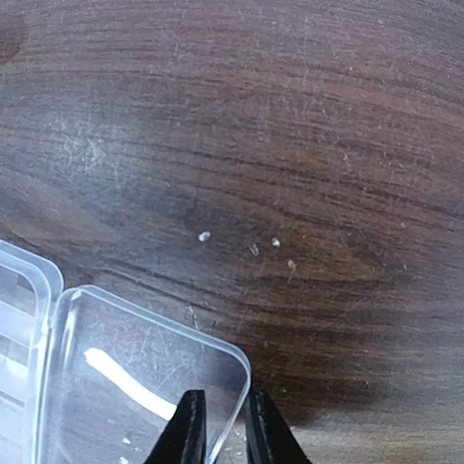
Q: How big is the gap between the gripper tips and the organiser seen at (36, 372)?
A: 0.076 m
